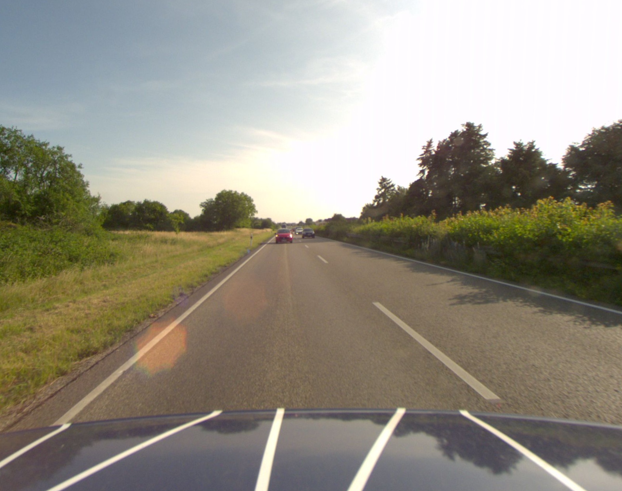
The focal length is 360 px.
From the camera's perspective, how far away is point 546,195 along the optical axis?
38883mm

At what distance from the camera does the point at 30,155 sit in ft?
79.3

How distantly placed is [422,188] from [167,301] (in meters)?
62.7

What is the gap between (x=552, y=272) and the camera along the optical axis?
916 cm

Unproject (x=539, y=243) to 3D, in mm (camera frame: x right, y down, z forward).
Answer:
(5729, -75, 9600)

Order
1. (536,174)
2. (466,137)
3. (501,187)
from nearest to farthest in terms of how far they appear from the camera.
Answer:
(536,174) → (501,187) → (466,137)

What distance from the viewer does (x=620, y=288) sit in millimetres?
6865

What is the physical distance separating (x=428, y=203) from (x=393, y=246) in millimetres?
47043

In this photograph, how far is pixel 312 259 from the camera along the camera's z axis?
57.7 feet

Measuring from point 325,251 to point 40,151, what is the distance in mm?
22247

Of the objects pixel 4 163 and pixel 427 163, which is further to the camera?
pixel 427 163

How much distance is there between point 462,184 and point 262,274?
49.3m

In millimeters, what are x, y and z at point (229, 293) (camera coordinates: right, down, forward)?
(-2150, 1234, 9079)

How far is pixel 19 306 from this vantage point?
7.92 m

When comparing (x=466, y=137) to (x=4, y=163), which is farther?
(x=466, y=137)

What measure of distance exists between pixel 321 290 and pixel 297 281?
1.47 m

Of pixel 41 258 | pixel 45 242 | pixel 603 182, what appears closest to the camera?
pixel 41 258

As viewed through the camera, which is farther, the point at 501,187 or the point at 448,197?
the point at 448,197

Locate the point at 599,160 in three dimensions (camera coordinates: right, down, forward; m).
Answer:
(26.38, -7.95, 35.09)

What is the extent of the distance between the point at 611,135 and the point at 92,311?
144ft

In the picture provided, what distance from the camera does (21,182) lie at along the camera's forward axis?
78.8ft

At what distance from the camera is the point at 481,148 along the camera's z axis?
54989 mm

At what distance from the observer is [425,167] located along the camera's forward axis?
6693 centimetres
